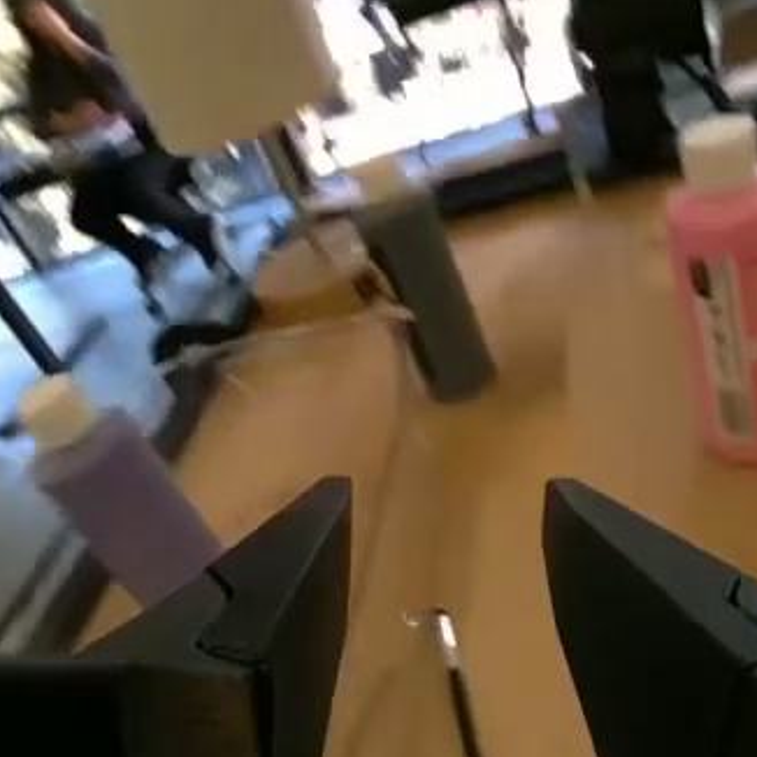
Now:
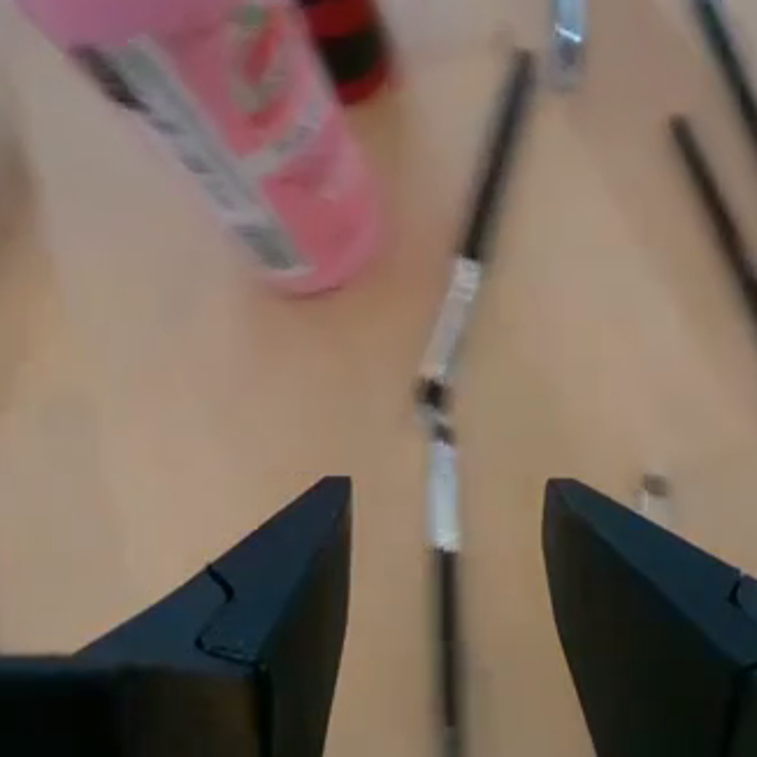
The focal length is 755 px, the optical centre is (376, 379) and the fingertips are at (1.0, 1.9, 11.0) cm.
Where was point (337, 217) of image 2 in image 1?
out of view
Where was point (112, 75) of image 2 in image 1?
[702, 274]
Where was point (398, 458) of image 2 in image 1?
out of view
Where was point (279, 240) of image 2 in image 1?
[745, 408]
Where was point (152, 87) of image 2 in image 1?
[719, 282]
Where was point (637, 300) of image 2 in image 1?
out of view
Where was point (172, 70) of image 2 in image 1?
[735, 275]
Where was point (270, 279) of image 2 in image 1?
[721, 444]
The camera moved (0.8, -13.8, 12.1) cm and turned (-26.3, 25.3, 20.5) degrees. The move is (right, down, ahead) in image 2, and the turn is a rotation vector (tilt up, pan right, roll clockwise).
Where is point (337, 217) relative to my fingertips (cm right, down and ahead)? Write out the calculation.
In image 1: out of view, so can't triangulate
Estimated depth ≈ 22.0 cm
Right of the camera = (x − centre x) × depth / focal length = (337 − 376) × 22.0 / 755 = -1.1 cm
Down from the camera = (y − centre y) × depth / focal length = (217 − 379) × 22.0 / 755 = -4.7 cm
From the fingertips = (right, down, depth) − fingertips = (-1.1, -4.7, 22.0) − (1.0, 1.9, 11.0) = (-2.1, -6.6, 11.0) cm
Between the fingers? no
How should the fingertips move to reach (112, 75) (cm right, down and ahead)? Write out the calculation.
In image 1: (702, 274)
Lens distortion: small
Corrected for the turn = (702, 274) rotated by (26.3, -25.3, -20.5) degrees = (248, -174)
Shift in y = -174 − 75 = -249 px
Pixels from centre = -174 − 379 = -553 px
Depth = (focal length × move down − pixels from centre × move ahead) / shift = (755 × (-13.8) − (-553) × 12.1) / (-249) = (-10419 − (-6691.3)) / (-249) = -3727.7 / (-249) = 15.0 cm
Right of the camera = (x − centre x) × depth / focal length = (112 − 376) × 15.0 / 755 = -5.2 cm
Down from the camera = (y − centre y) × depth / focal length = (75 − 379) × 15.0 / 755 = -6.0 cm
From the fingertips = (right, down, depth) − fingertips = (-5.2, -6.0, 15.0) − (1.0, 1.9, 11.0) = (-6.2, -7.9, 4.0) cm
Between the fingers? no
